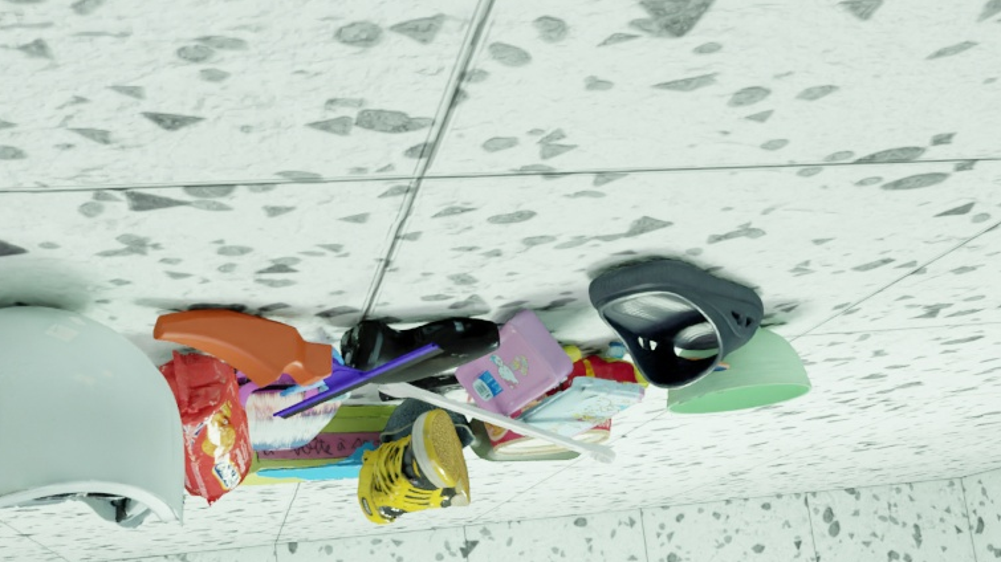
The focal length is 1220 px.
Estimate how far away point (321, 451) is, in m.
1.413
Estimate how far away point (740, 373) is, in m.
1.224
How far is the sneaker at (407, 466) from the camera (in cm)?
133.7
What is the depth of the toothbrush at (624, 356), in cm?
121.5
